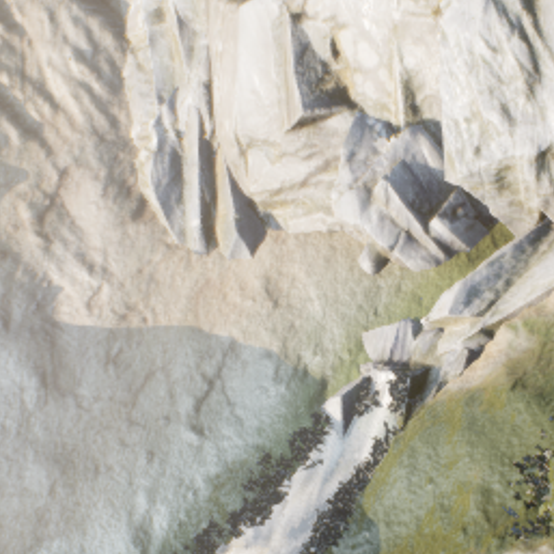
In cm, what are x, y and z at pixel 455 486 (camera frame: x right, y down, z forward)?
(364, 428, 1326)

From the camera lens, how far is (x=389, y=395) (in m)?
17.5

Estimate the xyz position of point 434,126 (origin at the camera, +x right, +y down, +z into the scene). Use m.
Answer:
(4.41, -4.02, 19.39)

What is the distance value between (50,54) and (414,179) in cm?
2193

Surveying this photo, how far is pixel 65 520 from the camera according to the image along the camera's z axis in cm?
2400

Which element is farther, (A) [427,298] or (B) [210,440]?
(B) [210,440]

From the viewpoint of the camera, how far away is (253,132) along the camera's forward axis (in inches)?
965

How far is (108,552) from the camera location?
21982 mm

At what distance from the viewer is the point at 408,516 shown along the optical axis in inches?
552

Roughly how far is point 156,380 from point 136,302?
3.77 metres

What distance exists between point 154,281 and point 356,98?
10.8m

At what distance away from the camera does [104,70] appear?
3330cm

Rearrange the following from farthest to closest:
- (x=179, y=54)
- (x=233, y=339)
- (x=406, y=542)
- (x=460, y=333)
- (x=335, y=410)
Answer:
(x=179, y=54), (x=233, y=339), (x=335, y=410), (x=460, y=333), (x=406, y=542)

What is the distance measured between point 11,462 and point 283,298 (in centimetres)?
1248

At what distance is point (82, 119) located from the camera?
1307 inches

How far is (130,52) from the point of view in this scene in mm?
32586

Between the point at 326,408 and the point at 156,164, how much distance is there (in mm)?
13897

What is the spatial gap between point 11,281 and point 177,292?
911 cm

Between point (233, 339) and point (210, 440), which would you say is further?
point (233, 339)

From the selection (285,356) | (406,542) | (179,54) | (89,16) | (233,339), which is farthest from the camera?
(89,16)

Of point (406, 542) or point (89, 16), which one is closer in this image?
point (406, 542)

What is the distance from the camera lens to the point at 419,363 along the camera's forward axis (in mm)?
17390

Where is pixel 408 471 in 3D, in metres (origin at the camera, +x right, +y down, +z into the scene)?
(2.92, 4.33, 14.62)
